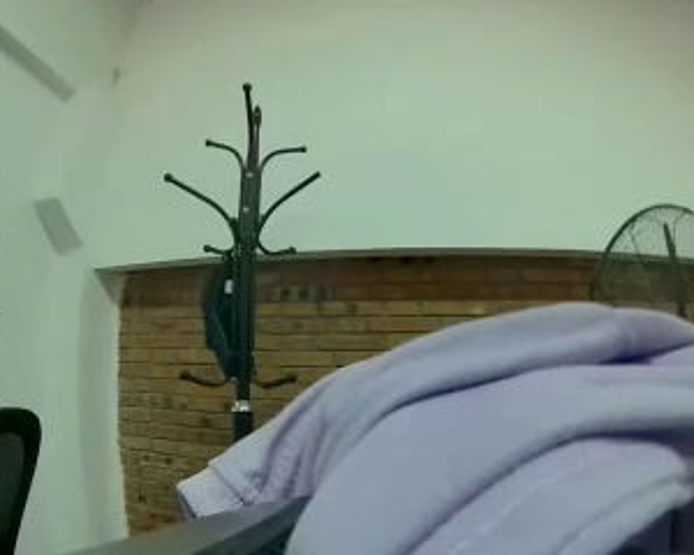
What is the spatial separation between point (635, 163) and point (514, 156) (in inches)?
18.99

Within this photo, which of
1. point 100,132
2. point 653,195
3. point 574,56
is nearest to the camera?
point 653,195

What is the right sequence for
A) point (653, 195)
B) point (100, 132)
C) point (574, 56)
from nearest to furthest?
point (653, 195), point (574, 56), point (100, 132)

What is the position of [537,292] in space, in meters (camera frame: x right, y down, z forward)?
(0.654, 0.037, 1.119)

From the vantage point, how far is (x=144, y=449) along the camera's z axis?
1.135 m

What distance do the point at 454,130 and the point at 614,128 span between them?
2.052ft

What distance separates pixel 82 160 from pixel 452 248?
1463 millimetres

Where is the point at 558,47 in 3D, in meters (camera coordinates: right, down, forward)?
(0.845, -0.959, 1.202)

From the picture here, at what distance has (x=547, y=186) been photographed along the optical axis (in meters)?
1.059

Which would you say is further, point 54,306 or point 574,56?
point 574,56

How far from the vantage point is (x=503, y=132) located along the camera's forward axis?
111.7 cm

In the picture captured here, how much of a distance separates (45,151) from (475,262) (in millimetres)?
1630

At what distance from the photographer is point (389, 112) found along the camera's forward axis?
117.2cm

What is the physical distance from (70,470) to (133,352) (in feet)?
1.683

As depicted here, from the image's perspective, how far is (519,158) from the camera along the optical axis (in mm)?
1089

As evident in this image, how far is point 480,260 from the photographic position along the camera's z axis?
1.166 m

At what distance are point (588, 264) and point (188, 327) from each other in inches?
58.32

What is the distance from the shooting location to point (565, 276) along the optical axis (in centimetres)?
112.1

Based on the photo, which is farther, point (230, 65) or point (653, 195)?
point (230, 65)

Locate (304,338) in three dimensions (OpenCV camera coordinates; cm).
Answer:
(-14.6, 20.8, 117.0)

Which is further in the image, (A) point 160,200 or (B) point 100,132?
(B) point 100,132

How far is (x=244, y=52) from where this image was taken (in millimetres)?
1317

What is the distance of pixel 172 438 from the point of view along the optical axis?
113.5cm
